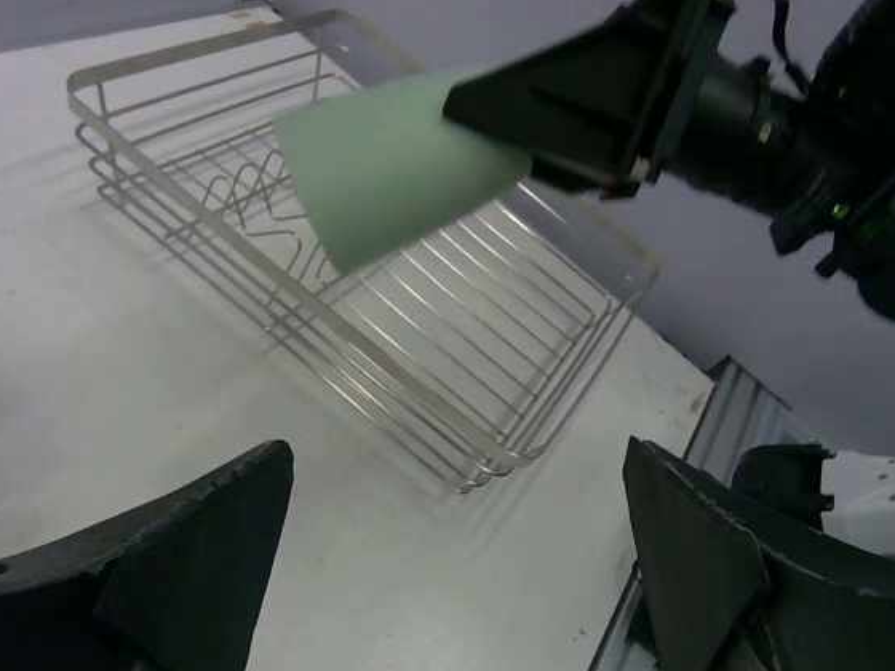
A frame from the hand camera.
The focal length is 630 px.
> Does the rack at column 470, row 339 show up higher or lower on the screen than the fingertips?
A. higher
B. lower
A. higher
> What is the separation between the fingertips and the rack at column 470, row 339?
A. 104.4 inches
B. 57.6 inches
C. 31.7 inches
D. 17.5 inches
D. 17.5 inches
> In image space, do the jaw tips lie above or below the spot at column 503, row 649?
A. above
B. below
A. above
